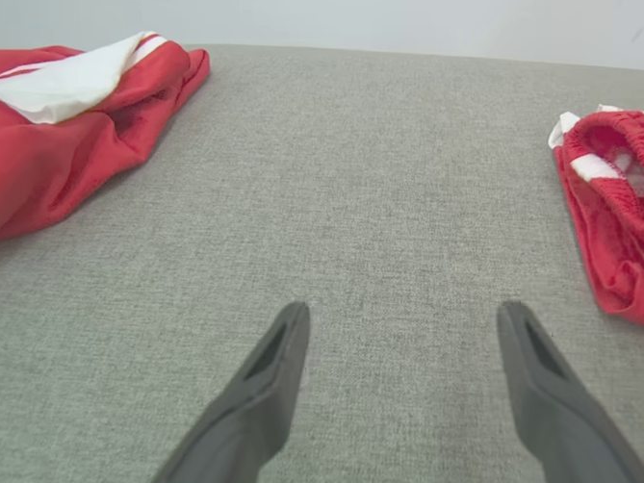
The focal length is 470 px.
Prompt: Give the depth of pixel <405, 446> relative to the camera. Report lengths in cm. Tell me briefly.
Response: 14.1 centimetres.

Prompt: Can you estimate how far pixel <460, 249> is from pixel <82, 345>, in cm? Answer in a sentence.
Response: That's roughly 15.5 centimetres.

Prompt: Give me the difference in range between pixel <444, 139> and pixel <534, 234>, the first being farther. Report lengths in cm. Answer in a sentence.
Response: I'd say 6.8 centimetres.

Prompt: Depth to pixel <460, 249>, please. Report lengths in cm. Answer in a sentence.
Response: It's 20.2 centimetres away.

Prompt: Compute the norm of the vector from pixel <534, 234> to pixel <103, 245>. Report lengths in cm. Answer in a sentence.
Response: It's about 19.5 centimetres.

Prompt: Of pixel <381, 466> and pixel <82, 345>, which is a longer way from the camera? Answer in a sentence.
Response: Pixel <82, 345> is deeper.

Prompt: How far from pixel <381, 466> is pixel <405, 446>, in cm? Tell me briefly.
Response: About 1.0 centimetres apart.

